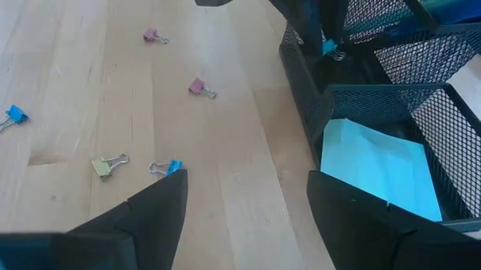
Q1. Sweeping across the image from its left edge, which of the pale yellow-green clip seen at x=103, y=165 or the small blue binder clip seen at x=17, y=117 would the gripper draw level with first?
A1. the small blue binder clip

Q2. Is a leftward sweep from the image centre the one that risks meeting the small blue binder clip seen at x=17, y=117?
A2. yes

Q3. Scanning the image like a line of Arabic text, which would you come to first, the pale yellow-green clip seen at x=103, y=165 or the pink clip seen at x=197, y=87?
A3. the pink clip

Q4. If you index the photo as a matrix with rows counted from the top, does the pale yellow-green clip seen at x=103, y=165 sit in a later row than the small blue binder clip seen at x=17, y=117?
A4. yes

